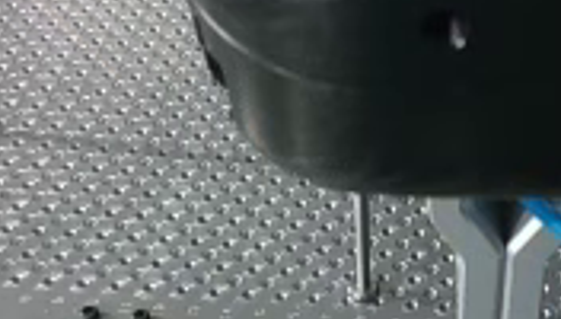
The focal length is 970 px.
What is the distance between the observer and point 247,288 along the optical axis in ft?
1.956

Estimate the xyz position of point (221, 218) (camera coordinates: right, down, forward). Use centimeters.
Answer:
(-3.8, 3.9, 64.2)

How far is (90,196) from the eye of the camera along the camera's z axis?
0.665 metres

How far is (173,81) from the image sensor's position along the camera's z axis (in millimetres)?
749

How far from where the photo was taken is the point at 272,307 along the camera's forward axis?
583 millimetres

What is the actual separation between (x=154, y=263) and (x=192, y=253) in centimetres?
2.4

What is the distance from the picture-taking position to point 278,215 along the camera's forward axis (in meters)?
0.641

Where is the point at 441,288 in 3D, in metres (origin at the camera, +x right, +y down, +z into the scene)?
(0.098, 0.079, 0.583)

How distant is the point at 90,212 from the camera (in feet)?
2.148

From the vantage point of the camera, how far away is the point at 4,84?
2.488ft

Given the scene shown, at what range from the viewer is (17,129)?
28.37 inches

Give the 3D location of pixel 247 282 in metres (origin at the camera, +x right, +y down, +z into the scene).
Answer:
(-0.021, 0.075, 0.600)

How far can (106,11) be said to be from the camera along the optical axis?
82.1 centimetres
